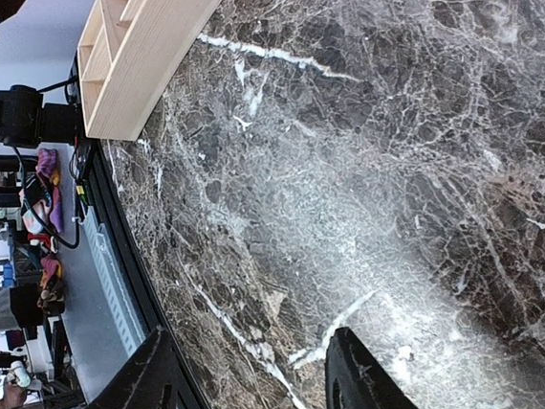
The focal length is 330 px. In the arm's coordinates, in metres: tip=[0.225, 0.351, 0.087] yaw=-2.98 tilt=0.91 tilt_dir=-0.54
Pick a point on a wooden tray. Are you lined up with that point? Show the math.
Wooden tray: at (143, 27)
Where the gripper would land if lowered straight down: (378, 273)
Offset right in the image ~ -0.149 m
Offset up in the image ~ 0.158 m
Image right, in the arm's axes = (cos(yaw), sin(yaw)) = (cos(-2.98), sin(-2.98)) = (-0.987, -0.161)
Image up, in the arm's axes = (-sin(yaw), cos(yaw)) = (0.161, -0.987)
Move = offset right * image right + offset up * image up = -0.149 * (-0.987, -0.161) + 0.158 * (0.161, -0.987) = (0.173, -0.132) m
Target = tip + move = (0.225, 0.351) + (0.173, -0.132) = (0.398, 0.219) m
Distance to move = sqrt(0.173**2 + (-0.132)**2) = 0.218 m
Lined up (within 0.02 m)? 0.218 >= 0.02, so no
